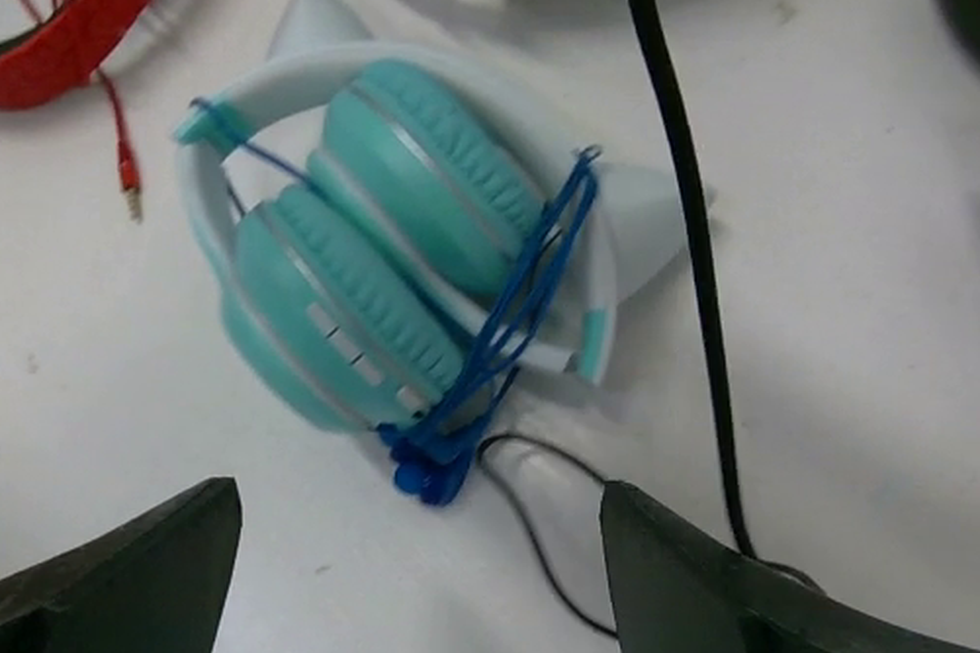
The depth of the teal cat-ear headphones is 23.0 cm.
The depth of the earcup at (x=448, y=196) is 22.7 cm.
The span of the earcup at (x=448, y=196) from edge to edge is 4.6 cm.
The earcup at (x=448, y=196) and the teal cat-ear headphones at (x=413, y=216) are 1.2 cm apart.
The longest visible dimension of the earcup at (x=448, y=196) is 7.6 cm.
